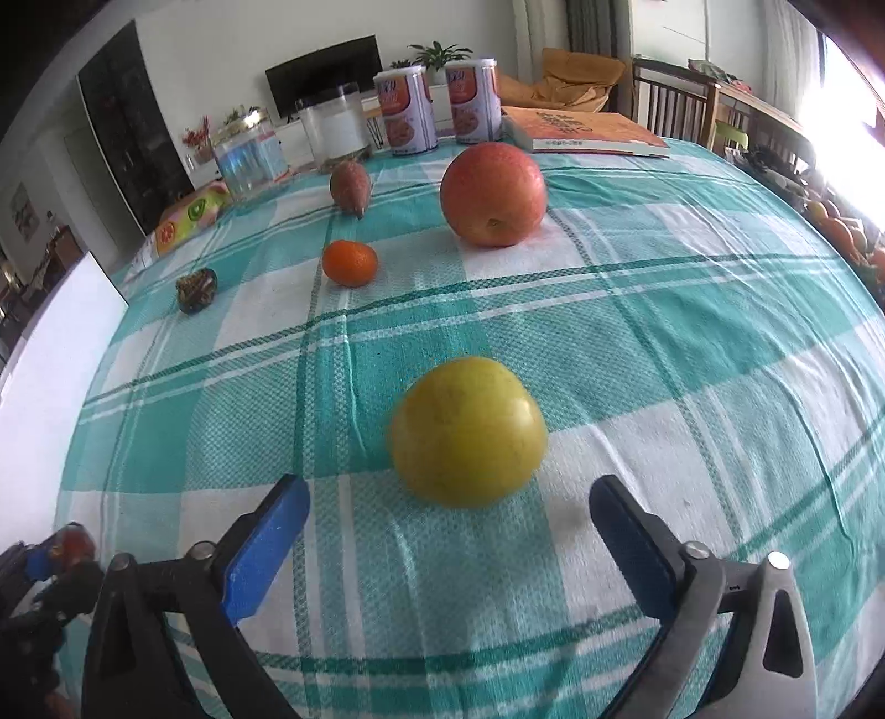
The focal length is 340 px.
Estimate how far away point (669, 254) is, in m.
0.191
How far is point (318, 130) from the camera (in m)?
0.322
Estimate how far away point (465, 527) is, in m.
0.116
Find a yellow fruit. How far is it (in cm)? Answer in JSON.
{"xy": [468, 432], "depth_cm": 9.4}
